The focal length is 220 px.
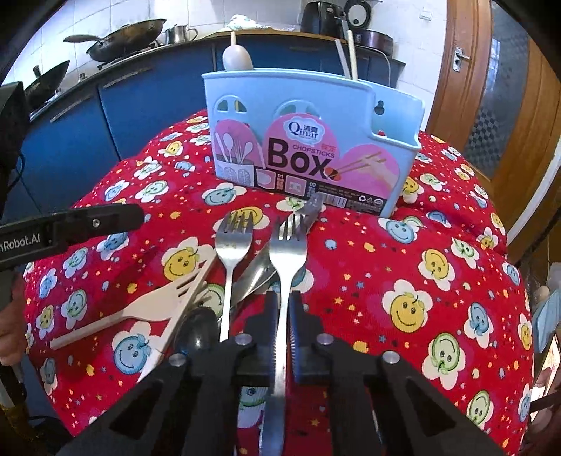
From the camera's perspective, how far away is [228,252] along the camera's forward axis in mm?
129

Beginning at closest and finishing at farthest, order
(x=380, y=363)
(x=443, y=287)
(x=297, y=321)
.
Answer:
1. (x=380, y=363)
2. (x=297, y=321)
3. (x=443, y=287)

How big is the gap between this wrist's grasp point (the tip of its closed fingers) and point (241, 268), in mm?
35

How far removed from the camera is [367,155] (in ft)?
0.470

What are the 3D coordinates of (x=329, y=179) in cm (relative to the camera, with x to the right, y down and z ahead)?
(4.0, -5.3, 16.8)

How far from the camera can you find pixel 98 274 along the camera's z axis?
0.134 meters

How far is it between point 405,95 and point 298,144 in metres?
0.115

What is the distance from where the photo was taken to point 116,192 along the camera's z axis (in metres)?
0.206

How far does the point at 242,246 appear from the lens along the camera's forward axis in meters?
0.131

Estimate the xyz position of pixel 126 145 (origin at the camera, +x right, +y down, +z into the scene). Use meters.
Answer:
(-0.493, -0.311, 0.498)

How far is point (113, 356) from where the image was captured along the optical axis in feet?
0.304

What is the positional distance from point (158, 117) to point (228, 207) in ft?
1.977

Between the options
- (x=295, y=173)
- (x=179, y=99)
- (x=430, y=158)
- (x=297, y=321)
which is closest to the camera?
(x=297, y=321)

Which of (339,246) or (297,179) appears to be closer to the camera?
(339,246)

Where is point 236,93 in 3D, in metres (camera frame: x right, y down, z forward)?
(-0.036, -0.120, 0.139)

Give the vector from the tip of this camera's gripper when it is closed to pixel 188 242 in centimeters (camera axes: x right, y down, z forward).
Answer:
(-7.2, -3.7, 2.4)

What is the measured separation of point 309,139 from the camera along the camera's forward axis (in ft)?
0.487

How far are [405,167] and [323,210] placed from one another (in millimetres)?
78

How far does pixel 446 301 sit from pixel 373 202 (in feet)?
0.338

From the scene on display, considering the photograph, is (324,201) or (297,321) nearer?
(297,321)

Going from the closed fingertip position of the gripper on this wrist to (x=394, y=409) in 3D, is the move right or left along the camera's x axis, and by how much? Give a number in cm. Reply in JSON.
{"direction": "right", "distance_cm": 3.3}

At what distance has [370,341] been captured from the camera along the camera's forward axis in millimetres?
107

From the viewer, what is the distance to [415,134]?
0.468ft

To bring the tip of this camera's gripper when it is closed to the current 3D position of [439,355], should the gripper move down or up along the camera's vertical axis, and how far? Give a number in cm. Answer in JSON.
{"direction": "down", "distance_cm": 3.4}

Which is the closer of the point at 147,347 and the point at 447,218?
the point at 147,347

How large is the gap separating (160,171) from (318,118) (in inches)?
7.81

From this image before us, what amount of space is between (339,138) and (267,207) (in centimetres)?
8.0
